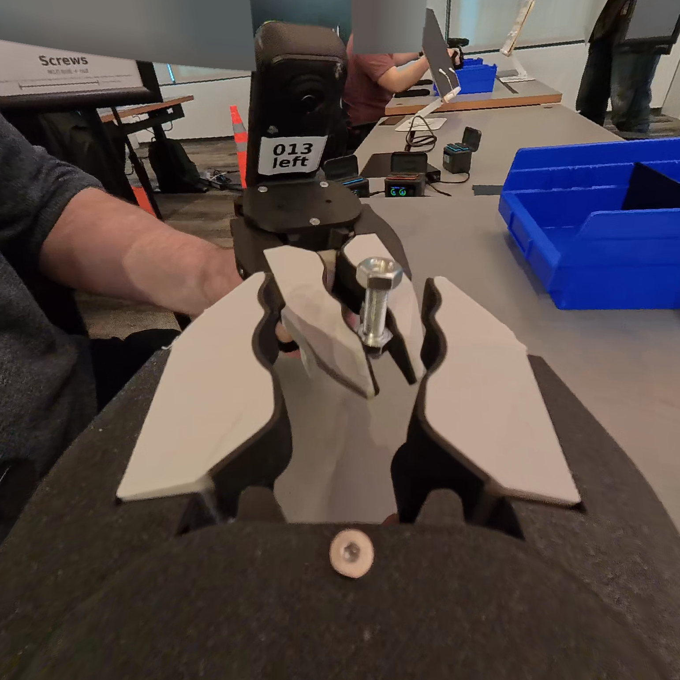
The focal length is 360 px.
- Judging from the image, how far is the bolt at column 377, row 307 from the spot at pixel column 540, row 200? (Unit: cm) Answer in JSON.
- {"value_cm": 41.5}
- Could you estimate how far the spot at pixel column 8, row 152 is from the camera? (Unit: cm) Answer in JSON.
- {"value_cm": 29.2}
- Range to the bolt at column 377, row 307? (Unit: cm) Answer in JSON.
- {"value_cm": 14.6}
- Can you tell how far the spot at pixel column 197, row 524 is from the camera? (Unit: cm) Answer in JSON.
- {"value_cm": 6.5}
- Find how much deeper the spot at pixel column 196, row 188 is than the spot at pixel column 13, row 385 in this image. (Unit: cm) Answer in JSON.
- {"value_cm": 302.2}
